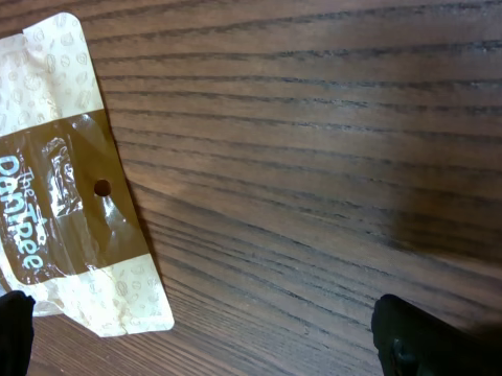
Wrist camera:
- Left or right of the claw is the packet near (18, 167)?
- left
